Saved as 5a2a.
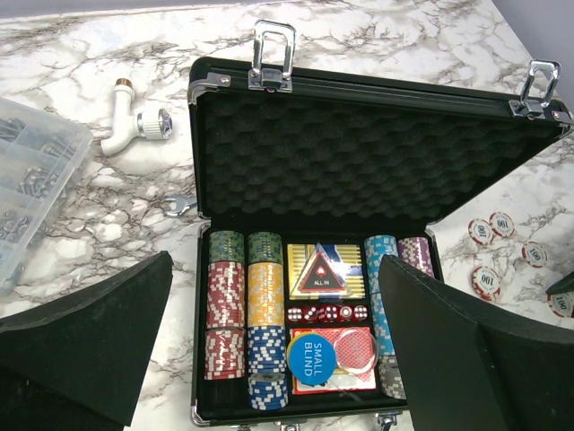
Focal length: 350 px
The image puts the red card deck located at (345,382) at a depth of 37.1 centimeters.
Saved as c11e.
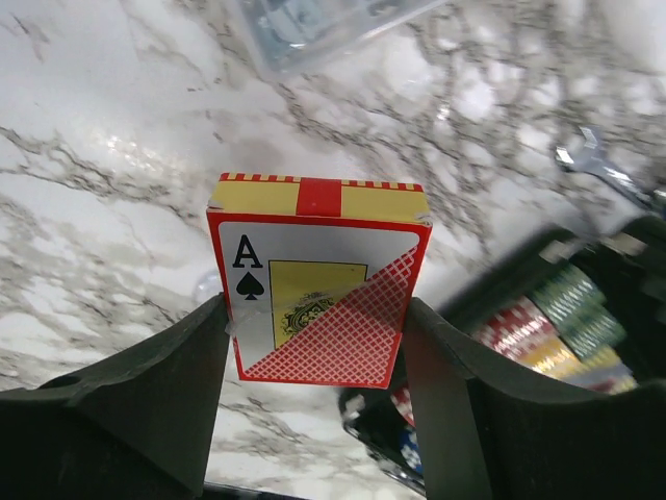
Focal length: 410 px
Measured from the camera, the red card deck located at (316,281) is 13.3 centimeters away.
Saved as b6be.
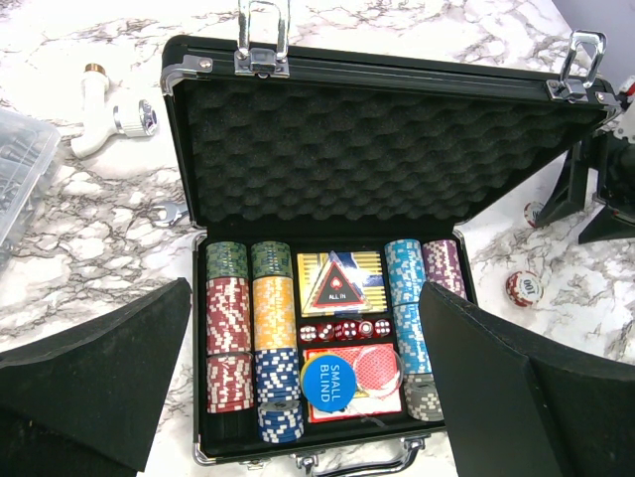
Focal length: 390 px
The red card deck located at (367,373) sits 37.7 centimeters from the camera.
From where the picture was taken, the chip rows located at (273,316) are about 35.9 centimeters away.
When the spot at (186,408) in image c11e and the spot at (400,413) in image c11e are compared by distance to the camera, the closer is the spot at (186,408) in image c11e.
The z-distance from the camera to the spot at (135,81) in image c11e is 19.5 centimeters.
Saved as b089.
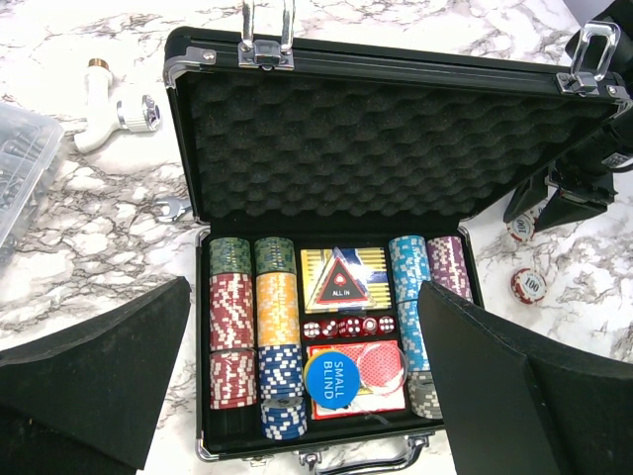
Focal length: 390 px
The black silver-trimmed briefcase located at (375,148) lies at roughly 29.7 centimeters from the camera.
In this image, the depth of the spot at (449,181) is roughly 36.1 centimeters.
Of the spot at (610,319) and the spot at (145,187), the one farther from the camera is the spot at (610,319).
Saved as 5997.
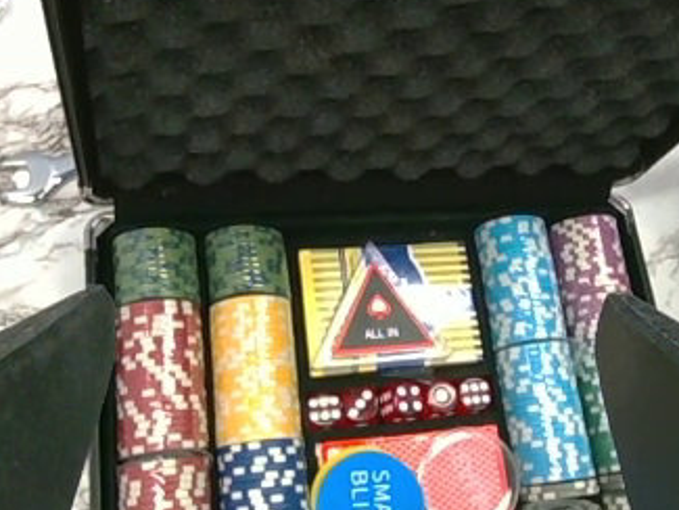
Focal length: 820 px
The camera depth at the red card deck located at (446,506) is 39.2 centimeters.
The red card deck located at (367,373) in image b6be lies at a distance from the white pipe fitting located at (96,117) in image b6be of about 38.7 centimeters.
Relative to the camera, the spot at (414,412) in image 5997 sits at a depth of 40.7 centimeters.
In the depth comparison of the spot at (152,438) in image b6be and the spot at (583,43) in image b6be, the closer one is the spot at (152,438) in image b6be.
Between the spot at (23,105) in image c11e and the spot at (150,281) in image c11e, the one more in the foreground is the spot at (23,105) in image c11e.
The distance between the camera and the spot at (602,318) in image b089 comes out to 48.5 centimeters.
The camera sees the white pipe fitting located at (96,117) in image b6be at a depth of 41.1 centimeters.
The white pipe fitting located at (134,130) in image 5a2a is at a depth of 44.4 centimeters.
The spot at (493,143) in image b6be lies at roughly 30.7 centimeters from the camera.
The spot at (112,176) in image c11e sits 21.4 centimeters from the camera.
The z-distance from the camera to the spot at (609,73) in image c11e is 23.4 centimeters.
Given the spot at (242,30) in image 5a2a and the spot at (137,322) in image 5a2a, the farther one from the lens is the spot at (242,30) in image 5a2a.
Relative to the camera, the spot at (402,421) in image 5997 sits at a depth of 41.0 centimeters.
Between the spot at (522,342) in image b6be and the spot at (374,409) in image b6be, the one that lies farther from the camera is the spot at (374,409) in image b6be.
